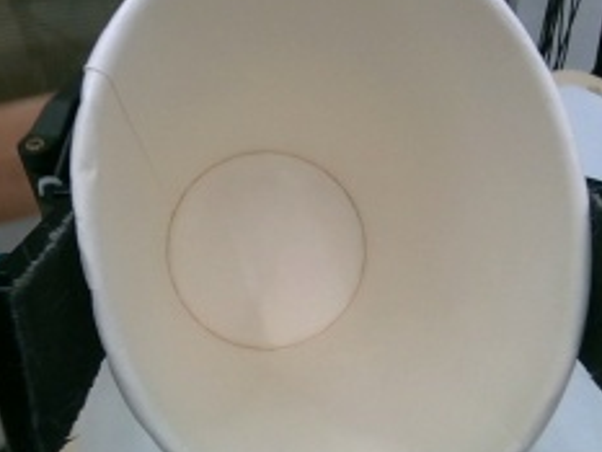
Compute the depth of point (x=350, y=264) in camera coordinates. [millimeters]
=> about 152 millimeters
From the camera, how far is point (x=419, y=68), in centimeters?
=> about 10.7 centimeters
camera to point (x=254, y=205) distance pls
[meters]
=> about 0.150 meters
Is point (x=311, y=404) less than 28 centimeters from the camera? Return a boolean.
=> true
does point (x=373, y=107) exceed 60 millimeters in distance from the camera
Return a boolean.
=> true
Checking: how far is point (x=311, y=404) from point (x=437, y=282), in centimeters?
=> about 3.7 centimeters
